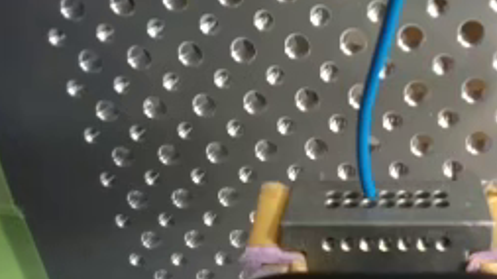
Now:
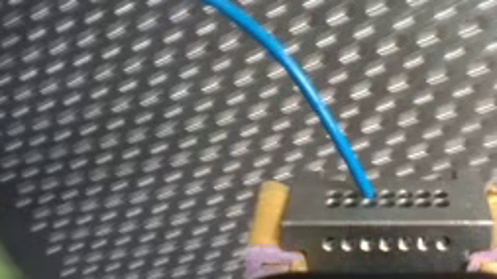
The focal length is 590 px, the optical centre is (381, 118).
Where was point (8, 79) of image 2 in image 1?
out of view
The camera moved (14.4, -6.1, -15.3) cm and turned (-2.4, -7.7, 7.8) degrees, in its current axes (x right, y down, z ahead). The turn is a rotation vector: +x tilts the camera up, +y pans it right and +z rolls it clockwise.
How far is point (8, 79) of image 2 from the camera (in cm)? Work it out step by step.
In image 1: out of view, so can't triangulate
Estimated depth ≈ 34.4 cm
